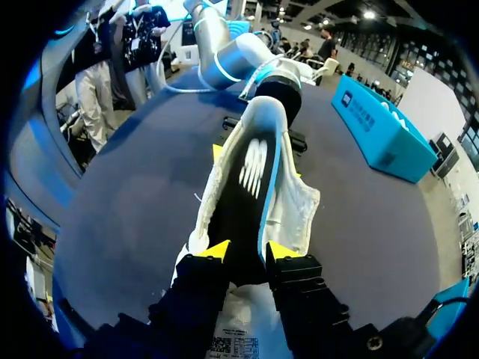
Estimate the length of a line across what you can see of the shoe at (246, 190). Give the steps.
Real size ≈ 10.0 cm
Edges: (209, 176), (312, 217)
Apparent size = √((312 - 209)² + (217 - 176)²) = 111 px
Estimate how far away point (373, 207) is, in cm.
23.6
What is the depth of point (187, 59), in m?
3.107
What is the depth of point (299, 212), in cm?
14.0
